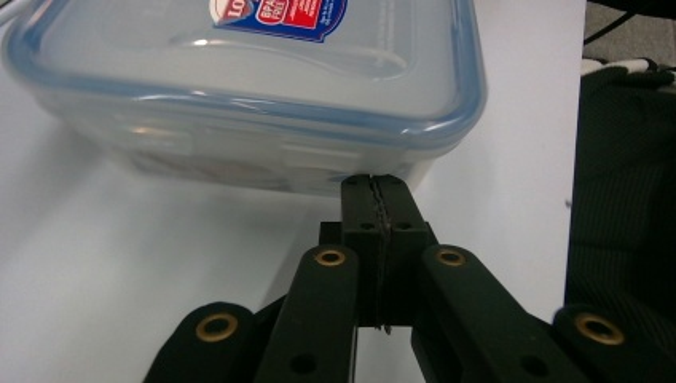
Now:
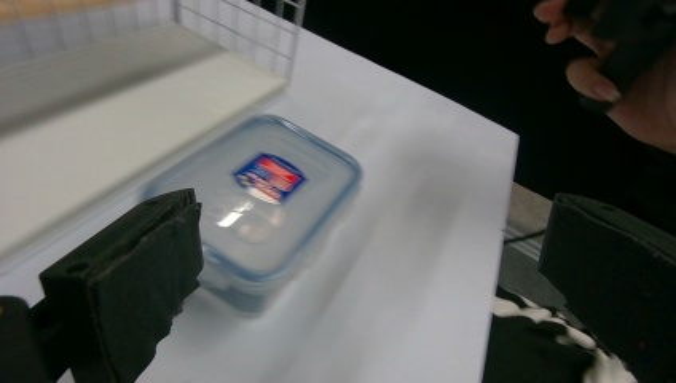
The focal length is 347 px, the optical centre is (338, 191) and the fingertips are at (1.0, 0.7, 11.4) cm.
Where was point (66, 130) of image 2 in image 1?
out of view
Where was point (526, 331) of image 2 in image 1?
[615, 82]
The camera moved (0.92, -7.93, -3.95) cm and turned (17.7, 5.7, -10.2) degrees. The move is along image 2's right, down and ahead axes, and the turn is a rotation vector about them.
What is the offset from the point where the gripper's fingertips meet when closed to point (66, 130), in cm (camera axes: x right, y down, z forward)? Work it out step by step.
Match in image 1: out of view, so can't triangulate
Depth by eye ≈ 24.1 cm
Right of the camera ≈ -19.1 cm
Down from the camera ≈ -4.3 cm
Offset = (right, down, depth) - fingertips = (-19.1, -4.3, 24.1) - (1.0, 0.7, 11.4) = (-20.1, -5.0, 12.7) cm
Between the fingers? no
